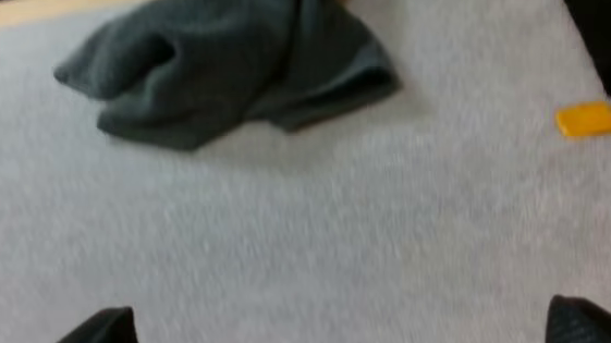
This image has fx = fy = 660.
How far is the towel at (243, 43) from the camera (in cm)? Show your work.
True size ≈ 22.5 cm
Edge pixels: (89, 96), (344, 9)
Size in pixels = √((344 - 89)² + (96 - 9)²) = 269 px
Depth = focal length · true size / size in pixels = 660 · 22.5 / 269 = 55.2 cm
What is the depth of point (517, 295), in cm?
36.6
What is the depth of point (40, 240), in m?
0.473
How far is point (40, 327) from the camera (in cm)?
41.7
